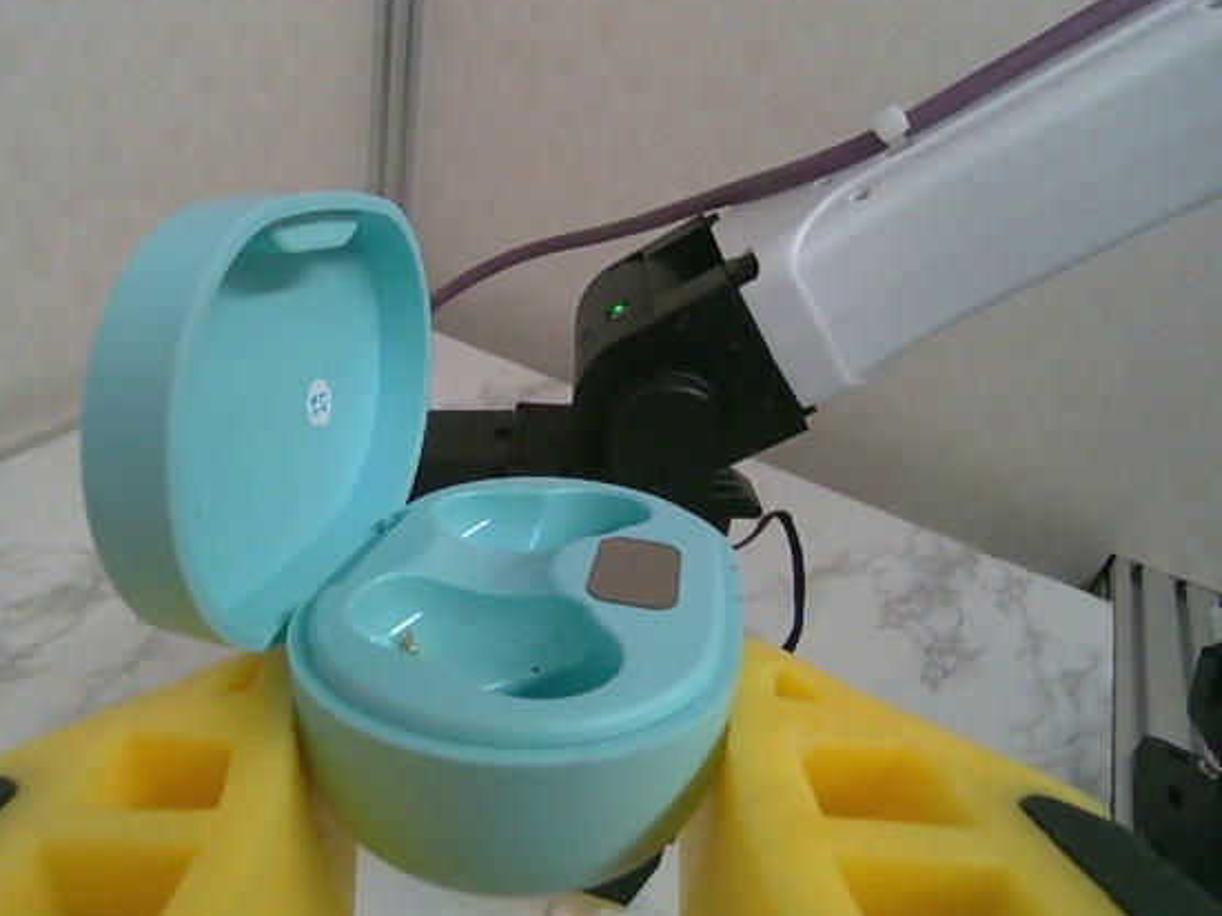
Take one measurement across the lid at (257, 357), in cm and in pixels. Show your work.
Physical size ≈ 4.1 cm
Edges: (239, 645), (267, 198)
Size in the image = √((267 − 239)² + (645 − 198)²) = 448 px
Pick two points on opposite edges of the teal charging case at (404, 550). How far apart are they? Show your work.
Physical size ≈ 6.3 cm
Edges: (126, 269), (678, 828)
Size in the image = √((678 − 126)² + (828 − 269)²) = 786 px
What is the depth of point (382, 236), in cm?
10.3
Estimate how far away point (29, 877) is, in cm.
5.6
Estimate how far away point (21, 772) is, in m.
0.06
